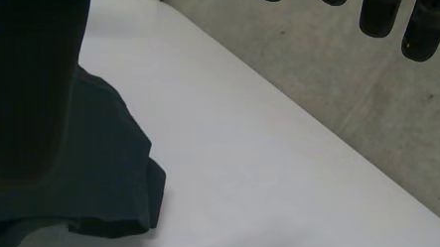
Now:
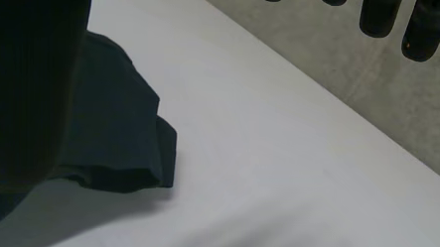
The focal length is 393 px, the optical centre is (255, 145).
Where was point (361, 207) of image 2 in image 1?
[348, 245]
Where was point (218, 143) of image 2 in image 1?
[207, 178]
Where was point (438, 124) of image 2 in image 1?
[428, 159]
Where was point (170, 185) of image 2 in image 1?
[155, 226]
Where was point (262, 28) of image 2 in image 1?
[258, 60]
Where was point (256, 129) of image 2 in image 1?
[247, 163]
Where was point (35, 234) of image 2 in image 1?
out of view
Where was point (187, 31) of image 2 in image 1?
[183, 62]
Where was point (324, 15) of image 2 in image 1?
[317, 49]
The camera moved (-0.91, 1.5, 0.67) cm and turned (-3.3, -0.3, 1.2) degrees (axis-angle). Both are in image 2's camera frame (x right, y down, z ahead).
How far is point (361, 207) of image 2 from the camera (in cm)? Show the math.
In image 1: (348, 245)
Lens distortion: small
Corrected for the turn = (348, 245) rotated by (3.3, 0.3, -1.2) degrees = (351, 219)
Parallax in y = 219 − 207 = 12 px
Pixels from centre = 219 − 145 = 74 px
Depth = (focal length × move down − pixels from centre × move ahead) ÷ parallax = (393 × 1.5 − 74 × 0.67) ÷ 12 = (589.5 − 49.58) ÷ 12 = 539.92 ÷ 12 = 45.0 cm
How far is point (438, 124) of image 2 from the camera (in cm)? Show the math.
In image 1: (428, 159)
Lens distortion: small
Corrected for the turn = (428, 159) rotated by (3.3, 0.3, -1.2) degrees = (430, 133)
Parallax in y = 133 − 124 = 9 px, too small to triangulate
Depth ≈ 63.9 cm
